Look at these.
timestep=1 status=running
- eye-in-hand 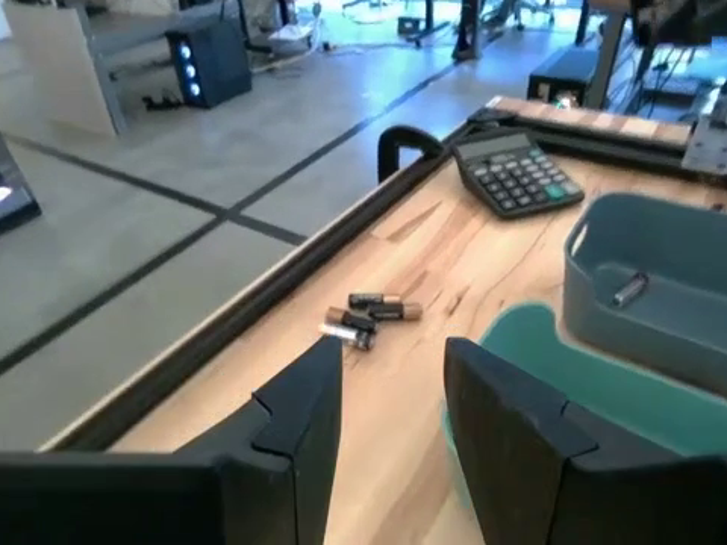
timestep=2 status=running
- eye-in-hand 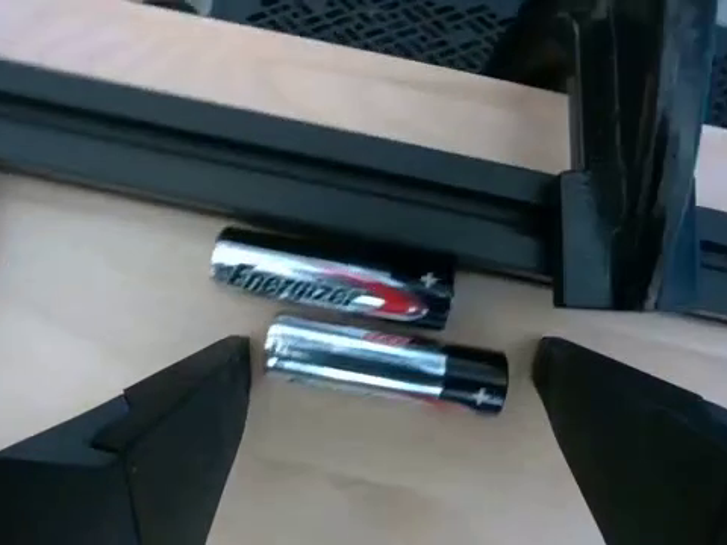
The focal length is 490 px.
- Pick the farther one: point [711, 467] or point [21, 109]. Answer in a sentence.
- Point [21, 109], it's more distant.
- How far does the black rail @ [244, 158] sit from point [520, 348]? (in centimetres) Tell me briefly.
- Best guess: 7 cm.
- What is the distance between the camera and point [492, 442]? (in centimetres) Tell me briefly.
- 11 cm, roughly.
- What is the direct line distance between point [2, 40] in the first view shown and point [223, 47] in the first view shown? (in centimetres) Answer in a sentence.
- They're about 287 cm apart.
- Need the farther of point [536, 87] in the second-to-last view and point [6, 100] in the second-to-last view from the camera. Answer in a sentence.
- Point [6, 100] in the second-to-last view is the farther one.
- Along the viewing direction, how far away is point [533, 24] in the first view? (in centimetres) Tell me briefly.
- 443 cm or so.
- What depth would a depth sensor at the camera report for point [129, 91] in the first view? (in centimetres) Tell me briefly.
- Somewhere near 335 cm.
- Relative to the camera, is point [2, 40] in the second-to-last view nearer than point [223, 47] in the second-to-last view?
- no
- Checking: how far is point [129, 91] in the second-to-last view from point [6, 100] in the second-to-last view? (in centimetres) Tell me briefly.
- 98 cm
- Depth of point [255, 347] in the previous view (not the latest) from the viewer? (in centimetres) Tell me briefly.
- 43 cm.
